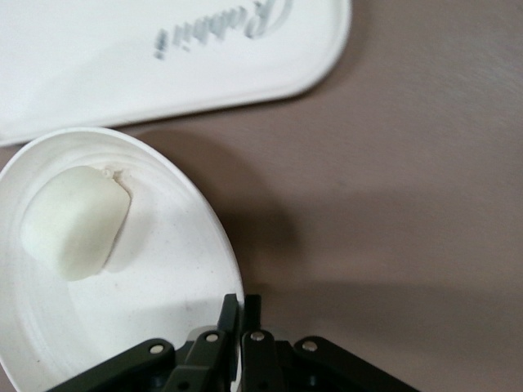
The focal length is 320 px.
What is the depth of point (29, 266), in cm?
20.4
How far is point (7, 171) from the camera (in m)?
0.169
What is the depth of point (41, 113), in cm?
23.5
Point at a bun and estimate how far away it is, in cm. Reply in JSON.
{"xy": [73, 220], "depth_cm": 16.2}
